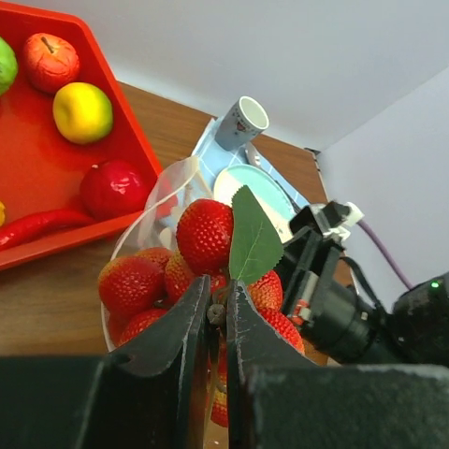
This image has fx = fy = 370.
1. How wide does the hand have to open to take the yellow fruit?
72 mm or so.
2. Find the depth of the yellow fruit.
I'd estimate 432 mm.
